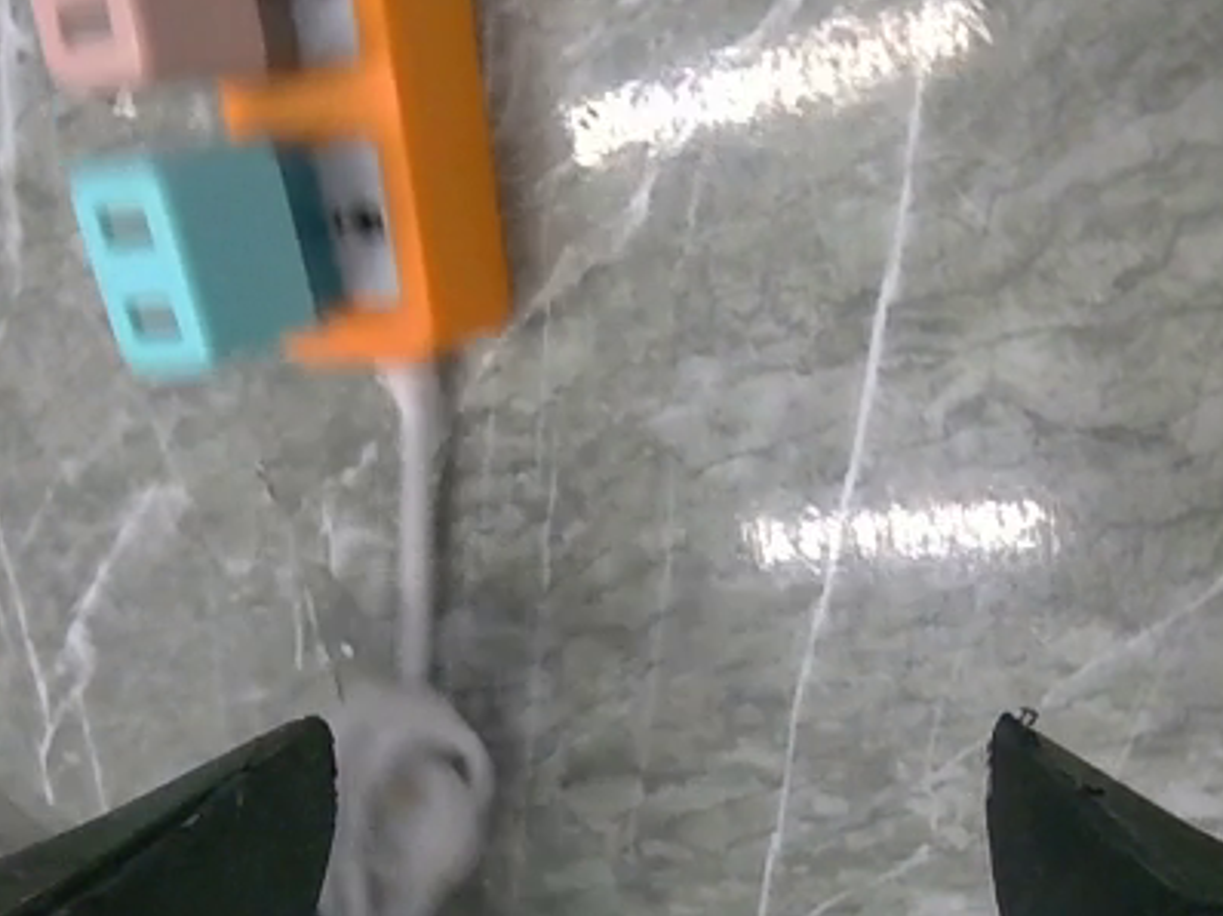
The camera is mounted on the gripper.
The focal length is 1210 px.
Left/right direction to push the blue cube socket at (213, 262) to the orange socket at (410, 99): right.
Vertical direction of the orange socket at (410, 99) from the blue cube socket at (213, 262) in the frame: up
